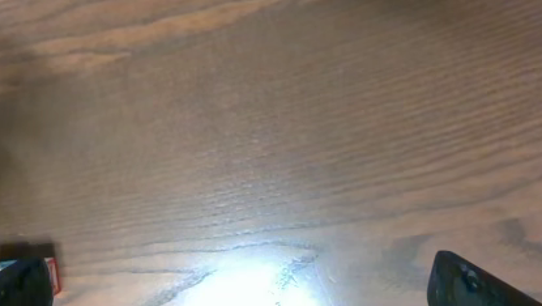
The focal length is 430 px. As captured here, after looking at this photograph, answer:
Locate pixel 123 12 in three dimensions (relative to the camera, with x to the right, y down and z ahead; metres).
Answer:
(-0.120, -0.114, 0.329)

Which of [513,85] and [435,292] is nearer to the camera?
[435,292]

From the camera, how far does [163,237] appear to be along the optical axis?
33.1 cm

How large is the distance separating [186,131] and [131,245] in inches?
4.02

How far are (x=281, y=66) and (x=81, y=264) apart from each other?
0.23 m

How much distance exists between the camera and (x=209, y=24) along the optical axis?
32.0 cm

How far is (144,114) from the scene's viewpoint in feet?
1.08

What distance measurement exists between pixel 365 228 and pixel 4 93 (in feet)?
1.04

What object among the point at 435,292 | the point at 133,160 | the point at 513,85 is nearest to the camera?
the point at 435,292

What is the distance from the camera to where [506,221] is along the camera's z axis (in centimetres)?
30.0

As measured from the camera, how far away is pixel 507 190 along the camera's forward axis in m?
0.30

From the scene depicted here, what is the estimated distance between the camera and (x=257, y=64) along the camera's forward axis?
0.32 m

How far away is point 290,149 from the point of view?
0.32 m

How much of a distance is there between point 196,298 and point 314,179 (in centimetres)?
13.0

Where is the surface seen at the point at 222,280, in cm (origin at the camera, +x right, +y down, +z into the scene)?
(-3.8, 9.7, 32.7)

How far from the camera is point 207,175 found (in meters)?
0.33

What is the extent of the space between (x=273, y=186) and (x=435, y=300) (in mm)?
223

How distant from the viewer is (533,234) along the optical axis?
298 mm

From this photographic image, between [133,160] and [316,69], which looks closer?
[316,69]

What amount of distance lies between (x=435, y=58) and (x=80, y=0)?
0.919ft

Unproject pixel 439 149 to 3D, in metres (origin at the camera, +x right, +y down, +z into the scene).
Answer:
(0.115, -0.003, 0.303)

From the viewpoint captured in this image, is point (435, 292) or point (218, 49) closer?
point (435, 292)

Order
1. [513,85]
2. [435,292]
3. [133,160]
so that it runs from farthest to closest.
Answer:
[133,160] → [513,85] → [435,292]
